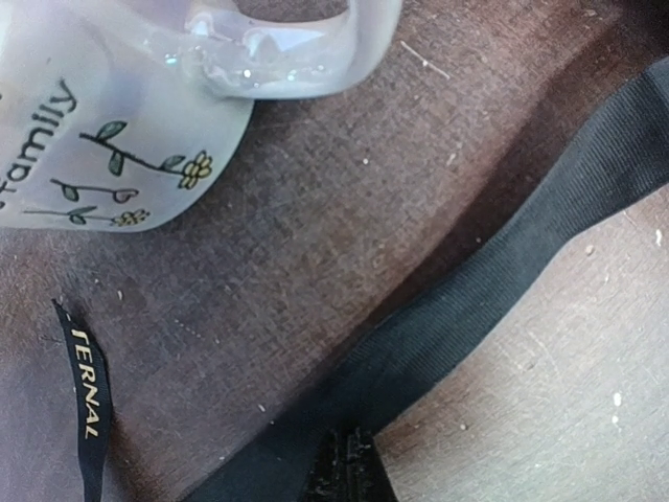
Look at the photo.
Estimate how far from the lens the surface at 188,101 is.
Its depth is about 6.4 cm.

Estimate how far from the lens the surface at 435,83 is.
Its depth is about 8.8 cm.

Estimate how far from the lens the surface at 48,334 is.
Its depth is about 12.0 cm.

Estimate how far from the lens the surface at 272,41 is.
Its depth is about 6.1 cm.

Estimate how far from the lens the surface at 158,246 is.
Its depth is about 10.5 cm.

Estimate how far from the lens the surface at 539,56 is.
Its depth is about 8.1 cm.

